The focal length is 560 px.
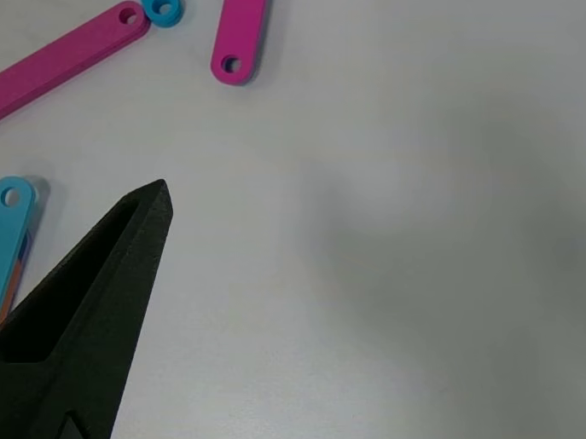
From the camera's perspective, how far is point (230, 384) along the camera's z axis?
251 mm

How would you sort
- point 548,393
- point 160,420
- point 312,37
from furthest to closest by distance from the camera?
point 312,37, point 160,420, point 548,393

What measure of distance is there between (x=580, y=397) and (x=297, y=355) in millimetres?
124

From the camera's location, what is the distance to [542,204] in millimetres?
247

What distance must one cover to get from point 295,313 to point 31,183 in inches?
5.68

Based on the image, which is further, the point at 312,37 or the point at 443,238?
the point at 312,37

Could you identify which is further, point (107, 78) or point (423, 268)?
point (107, 78)

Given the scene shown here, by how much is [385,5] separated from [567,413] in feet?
0.686

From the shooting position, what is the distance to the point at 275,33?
28.0cm

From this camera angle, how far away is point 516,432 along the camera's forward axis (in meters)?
0.230

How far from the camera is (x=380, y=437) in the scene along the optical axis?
9.38 inches

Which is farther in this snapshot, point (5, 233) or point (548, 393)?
point (5, 233)

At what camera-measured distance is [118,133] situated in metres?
0.281

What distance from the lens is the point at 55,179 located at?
0.281 m

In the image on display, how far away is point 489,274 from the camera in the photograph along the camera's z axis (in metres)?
0.244

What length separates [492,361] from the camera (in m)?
0.237

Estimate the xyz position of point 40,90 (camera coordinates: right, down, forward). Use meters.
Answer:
(-0.124, -0.064, 0.285)

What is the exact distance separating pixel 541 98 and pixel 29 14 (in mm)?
263

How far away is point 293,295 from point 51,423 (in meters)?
0.182

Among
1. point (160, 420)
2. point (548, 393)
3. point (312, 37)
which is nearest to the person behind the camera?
point (548, 393)

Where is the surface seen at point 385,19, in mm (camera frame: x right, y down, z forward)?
(47, -100, 273)

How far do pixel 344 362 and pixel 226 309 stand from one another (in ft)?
0.193

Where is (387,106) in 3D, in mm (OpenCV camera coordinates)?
(46, -54, 265)
